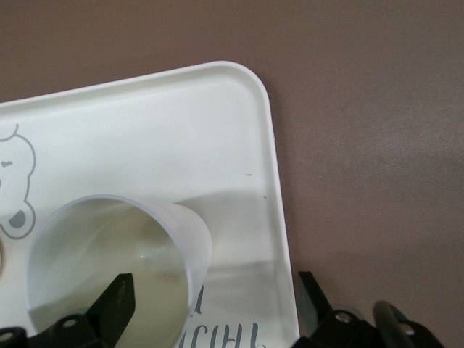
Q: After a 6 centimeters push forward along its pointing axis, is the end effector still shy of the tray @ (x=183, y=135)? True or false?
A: false
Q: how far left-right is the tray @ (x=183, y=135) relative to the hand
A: 2.5 centimeters left
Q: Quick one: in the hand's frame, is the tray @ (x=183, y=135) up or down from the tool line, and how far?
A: 8.3 centimeters up
